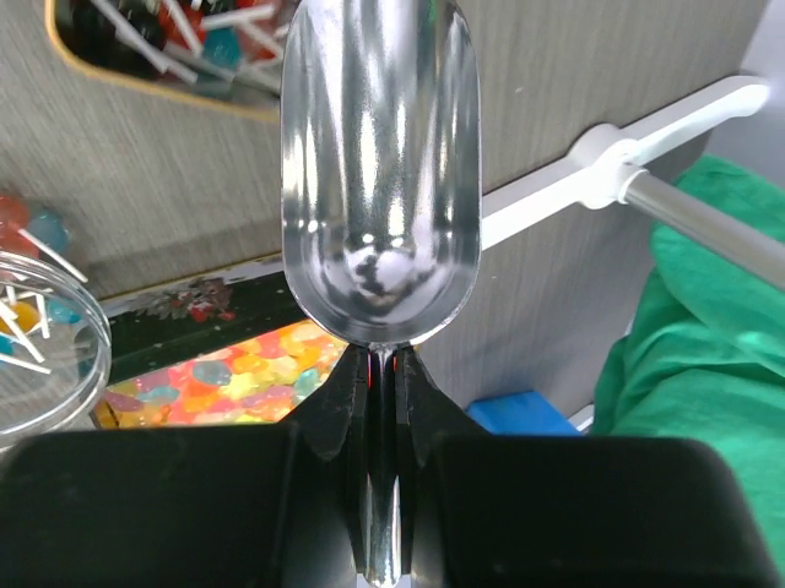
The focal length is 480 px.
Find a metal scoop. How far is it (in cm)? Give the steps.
Pixel: (380, 92)
Edge pixels: (292, 292), (469, 292)
Size in the image = 469 − 292 = 177 px
True size ≈ 5.0 cm
Depth = focal length × true size / size in the image = 480 × 5.0 / 177 = 13.6 cm
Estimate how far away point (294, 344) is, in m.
0.293
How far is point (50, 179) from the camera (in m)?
0.185
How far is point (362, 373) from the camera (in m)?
0.113
